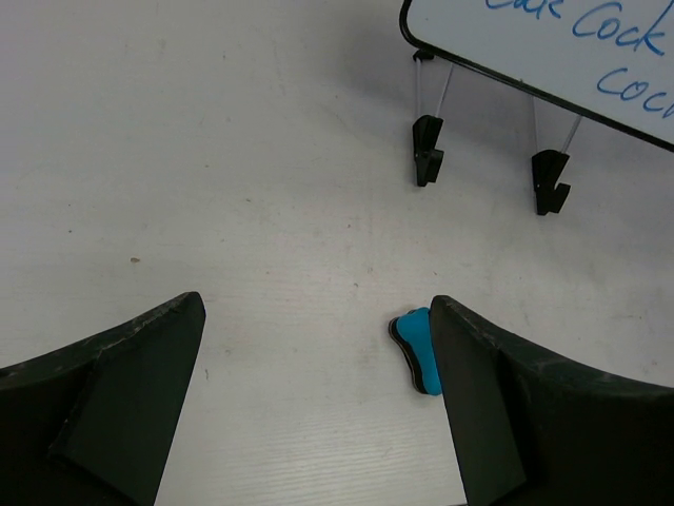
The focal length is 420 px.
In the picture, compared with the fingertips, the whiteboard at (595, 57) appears higher.
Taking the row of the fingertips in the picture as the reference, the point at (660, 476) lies below it.
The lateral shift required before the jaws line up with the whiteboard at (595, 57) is 204 millimeters right.
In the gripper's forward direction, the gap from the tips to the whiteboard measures 231 millimeters.
